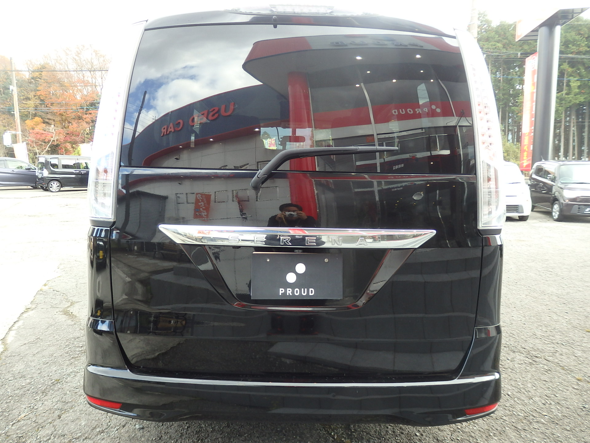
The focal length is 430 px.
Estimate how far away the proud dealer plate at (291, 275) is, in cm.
154.0
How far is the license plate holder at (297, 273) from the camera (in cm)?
154.0
